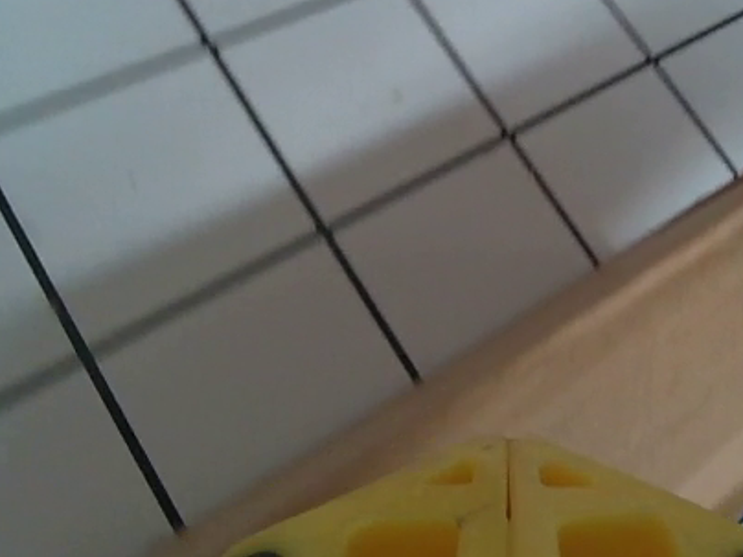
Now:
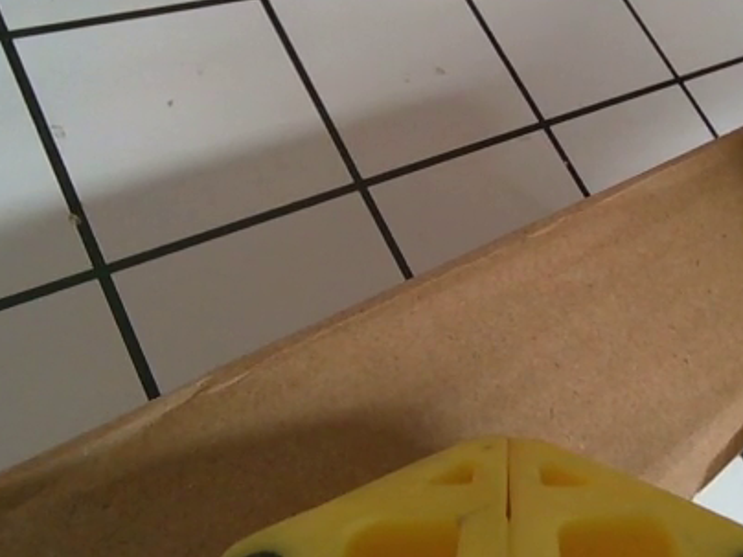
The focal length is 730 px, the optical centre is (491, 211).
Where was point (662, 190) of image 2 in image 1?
[520, 359]
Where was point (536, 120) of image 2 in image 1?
[498, 130]
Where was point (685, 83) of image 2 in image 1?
[661, 65]
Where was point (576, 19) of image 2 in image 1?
[541, 11]
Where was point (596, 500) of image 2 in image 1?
on the gripper
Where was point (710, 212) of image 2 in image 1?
[571, 372]
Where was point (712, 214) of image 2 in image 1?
[573, 374]
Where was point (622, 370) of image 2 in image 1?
out of view
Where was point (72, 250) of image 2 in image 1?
[57, 342]
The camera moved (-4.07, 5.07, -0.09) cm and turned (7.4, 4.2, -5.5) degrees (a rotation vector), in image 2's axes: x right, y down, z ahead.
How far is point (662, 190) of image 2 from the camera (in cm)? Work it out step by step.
Match in image 1: (520, 359)
Lens distortion: small
Without the rotation = (520, 359) rotated by (-7.4, -4.2, 5.5) degrees = (447, 460)
Parallax in y = 460 - 190 = 270 px
Pixels from centre = 460 - 211 = 249 px
Depth = (focal length × move down - pixels from centre × move ahead) / parallax = (730 × 5.07 - 249 × (-0.09)) / 270 = (3701.1 - (-22.41)) / 270 = 3723.51 / 270 = 13.8 cm
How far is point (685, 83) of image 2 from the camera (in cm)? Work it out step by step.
Match in image 1: (661, 65)
Lens distortion: small
Without the rotation = (661, 65) rotated by (-7.4, -4.2, 5.5) degrees = (612, 176)
Parallax in y = 176 - 83 = 93 px
Pixels from centre = 176 - 211 = -35 px
Depth = (focal length × move down - pixels from centre × move ahead) / parallax = (730 × 5.07 - (-35) × (-0.09)) / 93 = (3701.1 - 3.15) / 93 = 3697.95 / 93 = 39.8 cm
